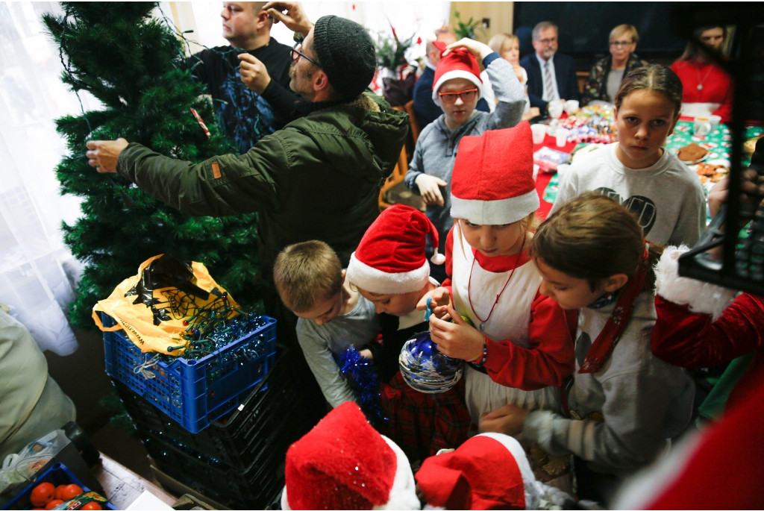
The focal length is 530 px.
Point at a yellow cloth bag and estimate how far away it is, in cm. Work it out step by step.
Pixel: (163, 303)
Endpoints: (95, 323), (221, 286)
Size in the image = sqrt((221 - 95)^2 + (323 - 286)^2) = 131 px
Real size: about 40.0 cm
Distance from the camera = focal length * real size / size in the image = 530 * 40.0 / 131 = 161.8 cm
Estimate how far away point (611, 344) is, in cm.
112.9
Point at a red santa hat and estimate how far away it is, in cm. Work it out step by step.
Pixel: (485, 477)
Endpoints: (416, 473), (569, 497)
Size in the image = sqrt((569 - 416)^2 + (497 - 473)^2) = 155 px
Real size: about 28.4 cm
Distance from the camera = focal length * real size / size in the image = 530 * 28.4 / 155 = 97.1 cm
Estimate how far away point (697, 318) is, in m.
1.005
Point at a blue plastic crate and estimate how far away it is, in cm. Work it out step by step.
Pixel: (192, 376)
Endpoints: (110, 376), (266, 373)
Size in the image = sqrt((266 - 110)^2 + (376 - 373)^2) = 156 px
Real size: about 45.8 cm
Distance from the camera = focal length * real size / size in the image = 530 * 45.8 / 156 = 155.6 cm
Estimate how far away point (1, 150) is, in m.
1.843
